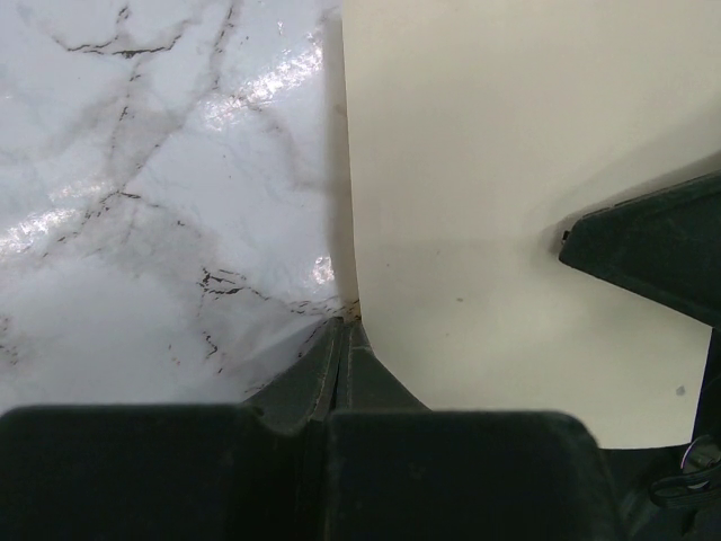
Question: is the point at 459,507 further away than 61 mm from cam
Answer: No.

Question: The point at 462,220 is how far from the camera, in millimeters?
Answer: The point at 462,220 sits about 142 mm away.

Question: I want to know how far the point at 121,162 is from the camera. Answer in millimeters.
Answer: 122 mm, roughly.

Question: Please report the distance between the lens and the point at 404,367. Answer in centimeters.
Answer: Around 15 cm.

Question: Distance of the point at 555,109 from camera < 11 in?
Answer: Yes.

